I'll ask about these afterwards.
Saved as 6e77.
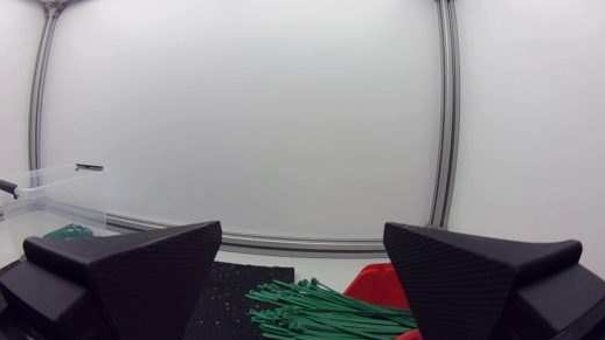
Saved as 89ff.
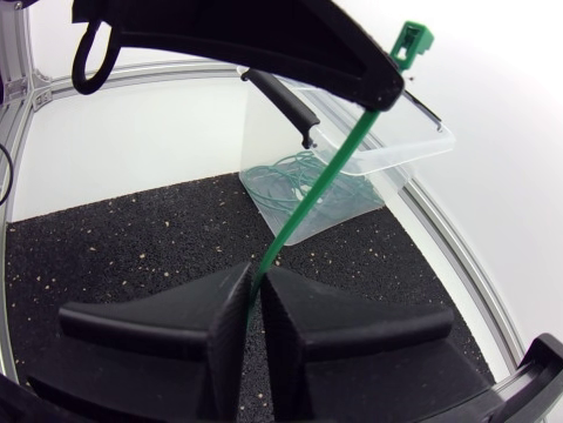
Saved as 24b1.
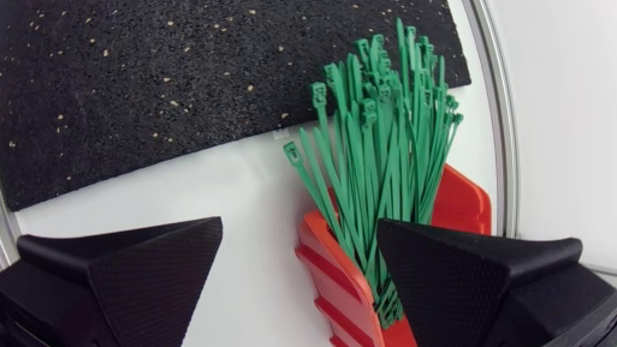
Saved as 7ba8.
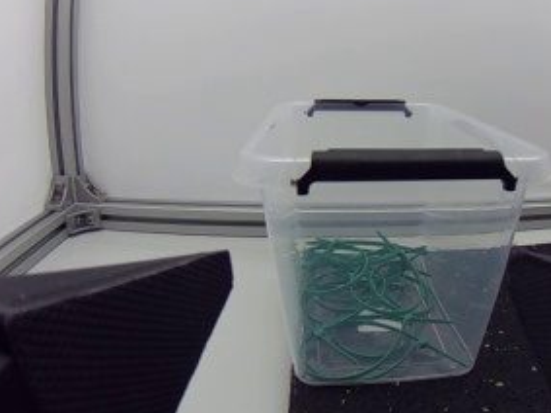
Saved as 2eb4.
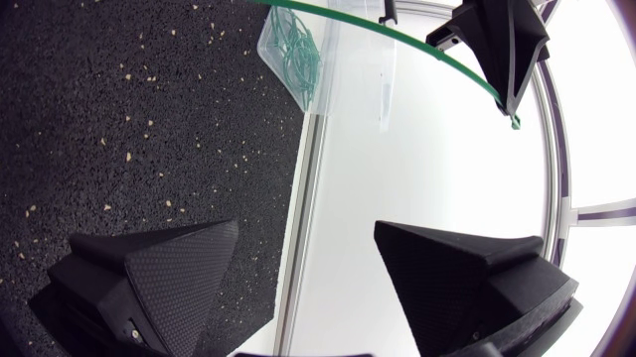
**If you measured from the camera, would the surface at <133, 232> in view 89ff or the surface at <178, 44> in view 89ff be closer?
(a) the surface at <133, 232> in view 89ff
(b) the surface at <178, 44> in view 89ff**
b

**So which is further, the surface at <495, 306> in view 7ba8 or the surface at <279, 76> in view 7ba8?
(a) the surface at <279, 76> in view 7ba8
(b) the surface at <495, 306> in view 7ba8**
a

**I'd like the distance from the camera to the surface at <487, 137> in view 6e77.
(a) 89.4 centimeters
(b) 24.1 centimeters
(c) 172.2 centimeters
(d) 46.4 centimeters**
d

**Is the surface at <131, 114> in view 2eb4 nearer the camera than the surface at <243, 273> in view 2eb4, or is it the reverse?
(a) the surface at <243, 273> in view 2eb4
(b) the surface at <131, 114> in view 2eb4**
b

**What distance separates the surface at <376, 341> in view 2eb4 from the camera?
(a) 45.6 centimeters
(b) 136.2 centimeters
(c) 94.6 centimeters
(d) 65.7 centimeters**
a

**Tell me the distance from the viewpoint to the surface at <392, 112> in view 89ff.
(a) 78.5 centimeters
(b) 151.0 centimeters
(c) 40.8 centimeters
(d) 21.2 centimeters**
c

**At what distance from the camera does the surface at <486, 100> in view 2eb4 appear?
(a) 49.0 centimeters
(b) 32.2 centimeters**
a

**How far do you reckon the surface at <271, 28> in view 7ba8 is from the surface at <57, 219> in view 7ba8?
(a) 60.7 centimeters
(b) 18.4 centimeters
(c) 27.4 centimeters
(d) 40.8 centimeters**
d

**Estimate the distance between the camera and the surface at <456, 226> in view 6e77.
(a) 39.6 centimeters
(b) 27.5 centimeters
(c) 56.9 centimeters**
c

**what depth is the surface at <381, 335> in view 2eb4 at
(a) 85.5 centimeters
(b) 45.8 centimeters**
b

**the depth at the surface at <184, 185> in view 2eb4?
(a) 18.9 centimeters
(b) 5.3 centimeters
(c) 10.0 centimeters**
a

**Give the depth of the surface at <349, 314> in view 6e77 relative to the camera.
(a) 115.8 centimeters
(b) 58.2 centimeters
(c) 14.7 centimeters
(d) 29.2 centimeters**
d

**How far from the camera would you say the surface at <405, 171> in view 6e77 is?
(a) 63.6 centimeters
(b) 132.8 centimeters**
a

